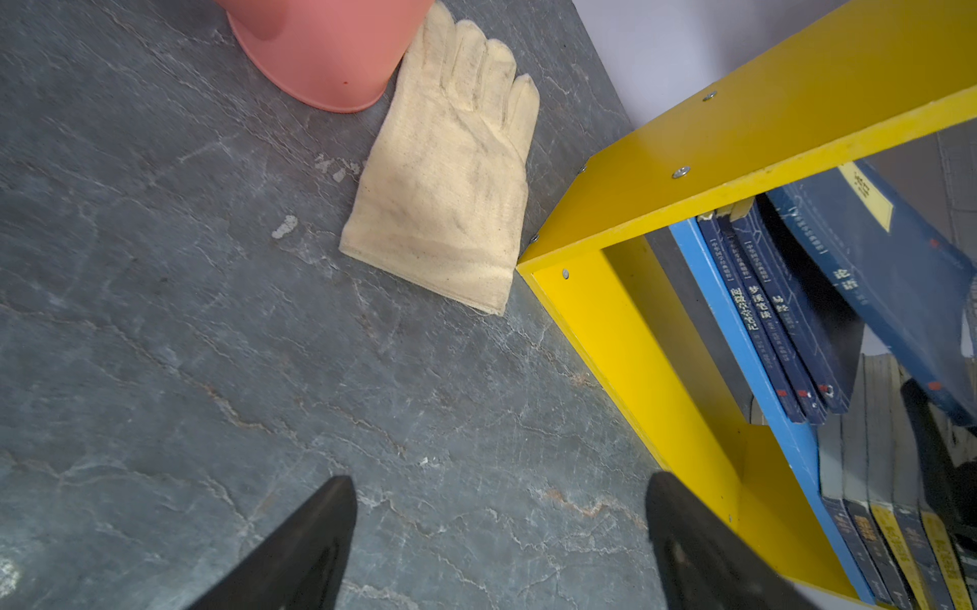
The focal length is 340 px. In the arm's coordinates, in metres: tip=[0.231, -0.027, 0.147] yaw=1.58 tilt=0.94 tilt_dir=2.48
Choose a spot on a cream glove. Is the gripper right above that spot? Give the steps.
Cream glove: at (435, 219)
Where the gripper would land: (335, 440)
Gap right in the image: about 0.056 m
Gap up in the image: about 0.141 m
Image right, in the arm's axes = (cos(yaw), sin(yaw)) = (cos(1.58), sin(1.58)) = (-0.009, 1.000)
Image up, in the arm's axes = (-sin(yaw), cos(yaw)) = (-1.000, -0.009)
Move = gap right * image right + gap up * image up = 0.056 * (-0.009, 1.000) + 0.141 * (-1.000, -0.009) = (-0.142, 0.055) m
Goal = tip + move = (0.231, -0.027) + (-0.142, 0.055) = (0.089, 0.028) m
Length of the move = sqrt((-0.142)^2 + 0.055^2) = 0.152 m
Lined up (within 0.02 m)? 0.152 >= 0.02, so no
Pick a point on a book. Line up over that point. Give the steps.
Book: at (714, 238)
Where the gripper would land: (335, 440)
Gap right in the image: about 0.162 m
Gap up in the image: about 0.109 m
Image right, in the arm's axes = (cos(yaw), sin(yaw)) = (cos(1.58), sin(1.58)) = (-0.009, 1.000)
Image up, in the arm's axes = (-sin(yaw), cos(yaw)) = (-1.000, -0.009)
Move = gap right * image right + gap up * image up = 0.162 * (-0.009, 1.000) + 0.109 * (-1.000, -0.009) = (-0.110, 0.161) m
Goal = tip + move = (0.231, -0.027) + (-0.110, 0.161) = (0.121, 0.134) m
Length of the move = sqrt((-0.110)^2 + 0.161^2) = 0.195 m
Lined up before the move (within 0.02 m)? 0.195 >= 0.02, so no
